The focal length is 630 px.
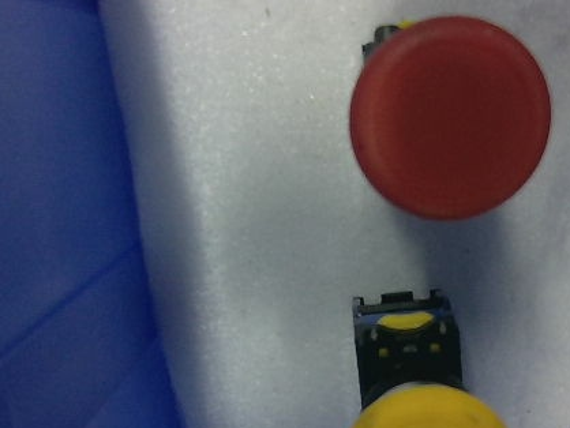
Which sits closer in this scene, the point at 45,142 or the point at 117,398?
the point at 45,142

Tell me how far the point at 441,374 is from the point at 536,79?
0.276 ft

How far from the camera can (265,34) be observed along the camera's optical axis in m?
0.19

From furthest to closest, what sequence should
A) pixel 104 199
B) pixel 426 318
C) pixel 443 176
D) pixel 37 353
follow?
pixel 104 199, pixel 426 318, pixel 37 353, pixel 443 176

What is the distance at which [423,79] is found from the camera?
11.4 cm

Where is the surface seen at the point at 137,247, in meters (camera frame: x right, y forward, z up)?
(-0.046, 0.203, -0.011)

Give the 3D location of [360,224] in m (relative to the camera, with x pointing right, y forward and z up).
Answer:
(0.024, 0.198, -0.003)

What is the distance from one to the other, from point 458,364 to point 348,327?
48mm

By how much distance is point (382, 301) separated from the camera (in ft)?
0.66

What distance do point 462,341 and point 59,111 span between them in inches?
5.47

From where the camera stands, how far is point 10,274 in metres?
0.14

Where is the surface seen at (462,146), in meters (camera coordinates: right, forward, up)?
(0.033, 0.116, 0.013)

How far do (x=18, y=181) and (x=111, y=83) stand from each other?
2.46 inches

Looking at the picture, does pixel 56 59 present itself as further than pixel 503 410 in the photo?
No

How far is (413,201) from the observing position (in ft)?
0.39

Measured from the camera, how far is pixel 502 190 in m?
0.12

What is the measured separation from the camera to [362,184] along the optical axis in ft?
0.64

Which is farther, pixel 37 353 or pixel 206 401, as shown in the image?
pixel 206 401

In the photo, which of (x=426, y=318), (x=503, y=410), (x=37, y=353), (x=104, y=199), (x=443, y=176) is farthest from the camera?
(x=503, y=410)

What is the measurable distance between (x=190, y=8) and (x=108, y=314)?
91mm

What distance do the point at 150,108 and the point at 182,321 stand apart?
68mm

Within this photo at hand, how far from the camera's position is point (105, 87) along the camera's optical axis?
195 mm

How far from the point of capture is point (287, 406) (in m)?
0.21
